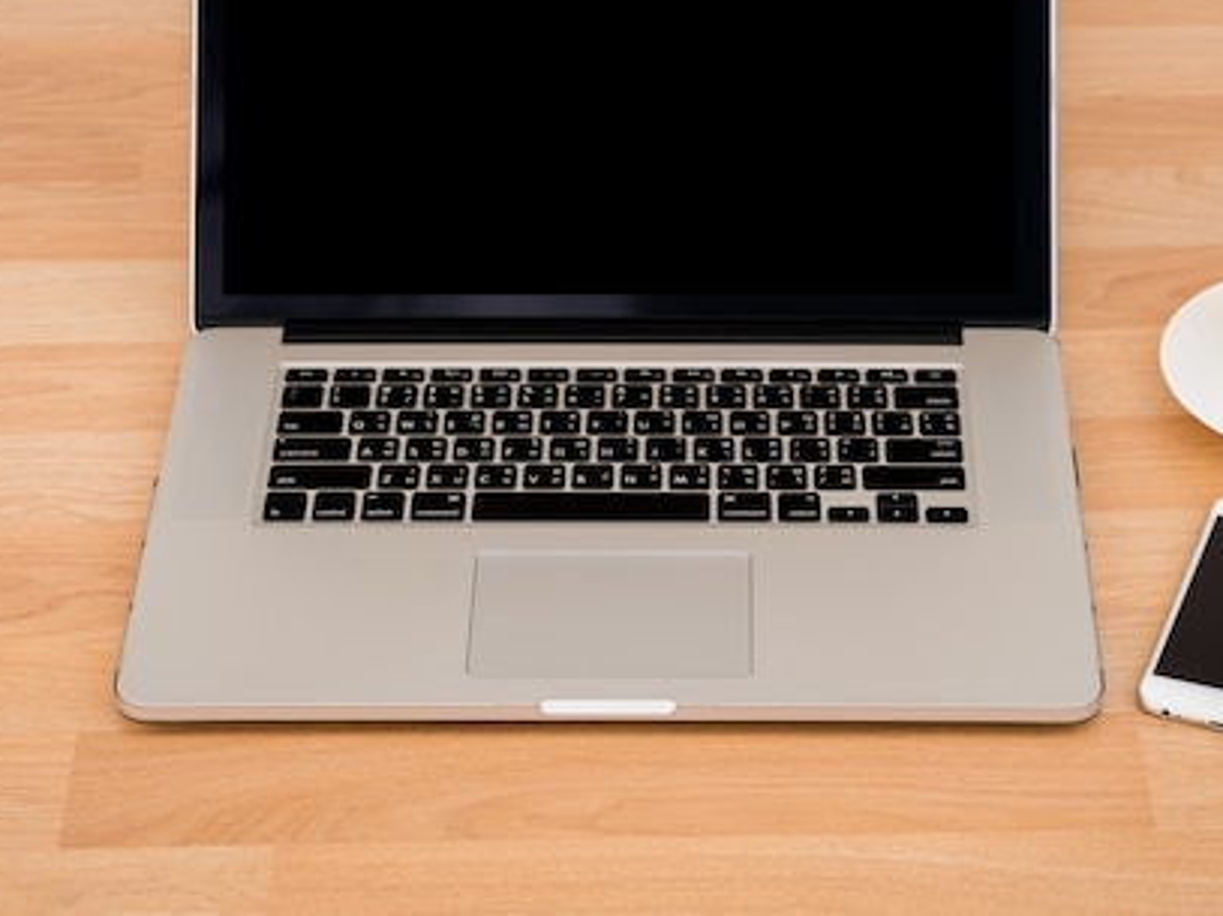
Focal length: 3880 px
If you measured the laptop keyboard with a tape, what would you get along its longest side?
Roughly 0.27 m.
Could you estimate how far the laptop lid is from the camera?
It's about 1.59 m away.
